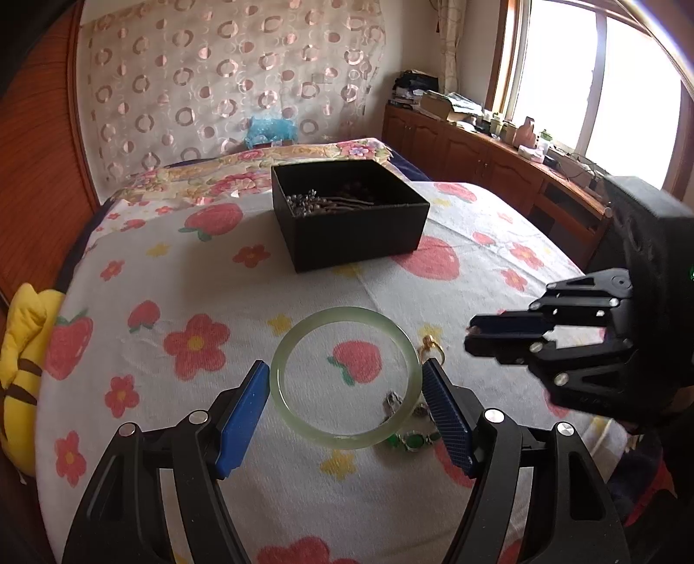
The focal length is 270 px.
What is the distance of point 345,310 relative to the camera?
13.6 cm

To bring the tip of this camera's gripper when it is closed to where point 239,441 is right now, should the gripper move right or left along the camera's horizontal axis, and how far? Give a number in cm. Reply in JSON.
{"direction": "left", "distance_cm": 3.6}

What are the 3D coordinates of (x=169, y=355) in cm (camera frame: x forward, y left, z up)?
(16.1, 13.0, -4.4)

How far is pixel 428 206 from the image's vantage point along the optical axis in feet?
0.75

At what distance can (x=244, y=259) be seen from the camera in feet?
0.78

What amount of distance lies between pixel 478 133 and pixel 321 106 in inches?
46.49

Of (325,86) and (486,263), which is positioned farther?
(325,86)

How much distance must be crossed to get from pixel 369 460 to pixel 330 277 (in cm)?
15.0

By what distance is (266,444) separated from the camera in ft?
0.43

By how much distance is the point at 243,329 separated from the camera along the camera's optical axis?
18.6 cm

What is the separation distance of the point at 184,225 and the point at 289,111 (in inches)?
75.49

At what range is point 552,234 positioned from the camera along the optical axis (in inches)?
46.95

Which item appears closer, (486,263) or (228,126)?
(486,263)

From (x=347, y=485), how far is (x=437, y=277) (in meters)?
0.20

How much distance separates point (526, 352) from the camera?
12.6 centimetres

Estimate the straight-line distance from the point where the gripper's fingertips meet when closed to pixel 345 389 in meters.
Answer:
0.04

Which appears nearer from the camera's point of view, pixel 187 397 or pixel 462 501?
pixel 462 501

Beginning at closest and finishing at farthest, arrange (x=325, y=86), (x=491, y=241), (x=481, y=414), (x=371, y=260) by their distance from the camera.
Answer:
(x=481, y=414) < (x=371, y=260) < (x=491, y=241) < (x=325, y=86)

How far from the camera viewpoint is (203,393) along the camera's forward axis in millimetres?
147

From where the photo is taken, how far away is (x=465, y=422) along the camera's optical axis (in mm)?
72

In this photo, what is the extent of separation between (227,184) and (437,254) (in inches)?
39.47

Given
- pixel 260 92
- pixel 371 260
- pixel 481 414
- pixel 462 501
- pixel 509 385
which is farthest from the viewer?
pixel 260 92

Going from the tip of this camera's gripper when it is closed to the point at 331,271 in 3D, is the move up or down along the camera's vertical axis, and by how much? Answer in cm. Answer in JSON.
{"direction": "up", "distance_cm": 5.5}

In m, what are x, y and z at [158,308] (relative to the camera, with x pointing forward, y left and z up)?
(0.188, 0.162, -0.012)

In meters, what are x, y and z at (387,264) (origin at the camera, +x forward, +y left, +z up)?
(0.250, -0.038, 0.029)

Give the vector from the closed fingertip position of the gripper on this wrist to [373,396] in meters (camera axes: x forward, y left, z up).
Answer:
(0.029, -0.017, -0.029)

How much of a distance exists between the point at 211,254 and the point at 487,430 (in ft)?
0.86
